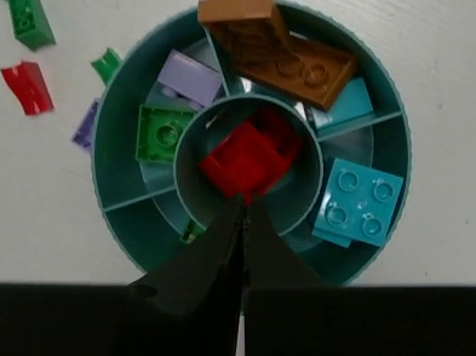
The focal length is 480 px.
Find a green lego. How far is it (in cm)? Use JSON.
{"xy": [32, 30], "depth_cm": 28.9}
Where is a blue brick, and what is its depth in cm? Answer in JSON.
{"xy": [357, 202], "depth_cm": 20.5}
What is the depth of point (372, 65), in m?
0.22
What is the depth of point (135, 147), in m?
0.26
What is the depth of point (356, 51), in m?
0.22
